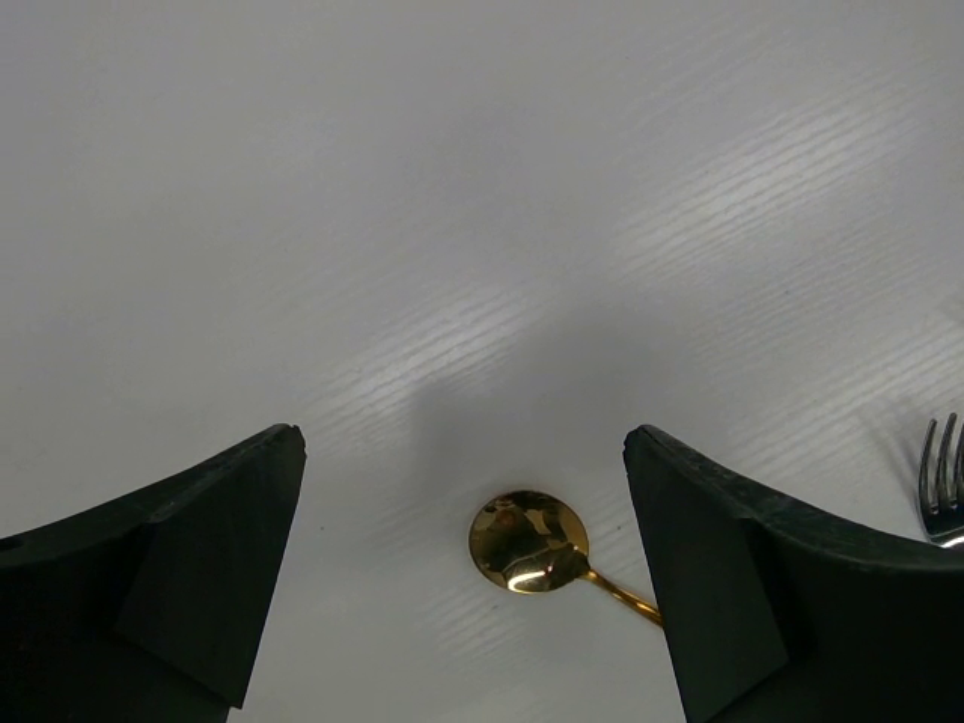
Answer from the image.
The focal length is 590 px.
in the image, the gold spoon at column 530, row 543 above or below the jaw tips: below
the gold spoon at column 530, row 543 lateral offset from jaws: 21 millimeters right
